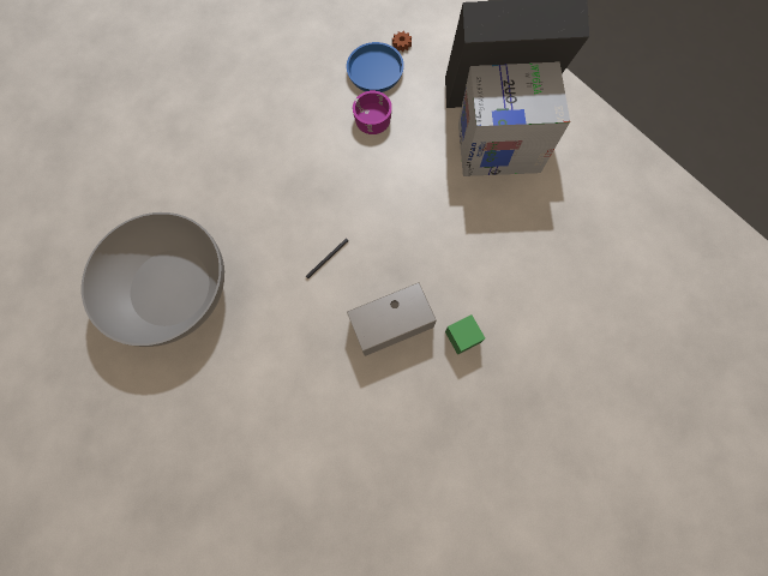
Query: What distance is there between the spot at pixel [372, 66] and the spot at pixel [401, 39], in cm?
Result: 4.3
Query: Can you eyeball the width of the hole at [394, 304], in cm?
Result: 0.7
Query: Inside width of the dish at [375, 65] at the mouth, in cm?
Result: 5.2
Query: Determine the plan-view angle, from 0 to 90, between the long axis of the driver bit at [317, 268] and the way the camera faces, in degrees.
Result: 49
